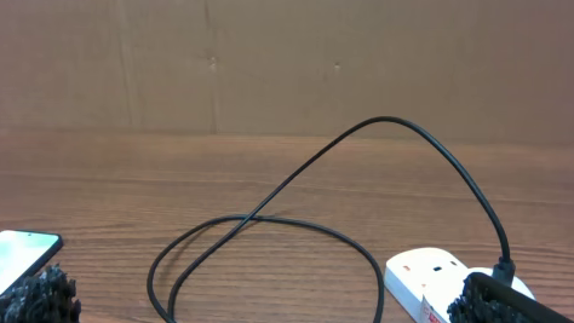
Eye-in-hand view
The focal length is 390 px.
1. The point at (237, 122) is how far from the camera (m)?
I'd estimate 0.639 m.
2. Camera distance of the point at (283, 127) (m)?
Maybe 0.634 m.
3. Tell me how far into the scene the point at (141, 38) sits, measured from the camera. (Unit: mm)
About 593 mm from the camera.
